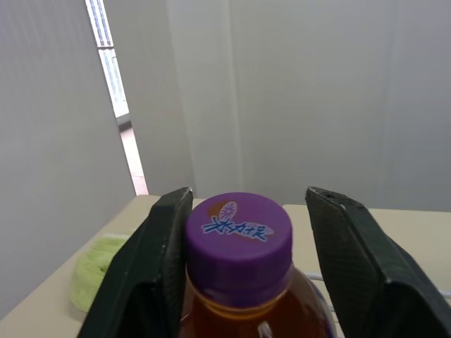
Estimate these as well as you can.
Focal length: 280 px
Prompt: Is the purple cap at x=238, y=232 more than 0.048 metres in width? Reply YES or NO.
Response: NO

